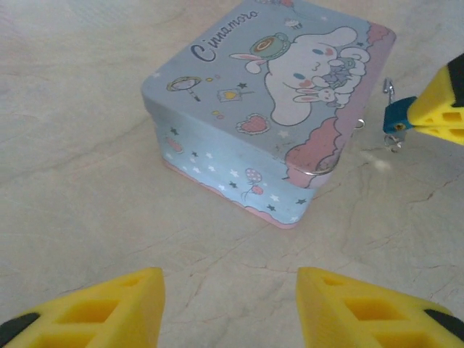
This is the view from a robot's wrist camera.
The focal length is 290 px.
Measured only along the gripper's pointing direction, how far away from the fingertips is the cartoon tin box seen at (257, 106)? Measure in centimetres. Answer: 11 cm
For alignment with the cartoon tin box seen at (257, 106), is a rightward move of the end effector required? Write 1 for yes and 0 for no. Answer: 1
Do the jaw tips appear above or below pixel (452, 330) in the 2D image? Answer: above
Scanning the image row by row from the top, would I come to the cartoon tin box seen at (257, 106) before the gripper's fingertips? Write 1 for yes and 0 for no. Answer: 1
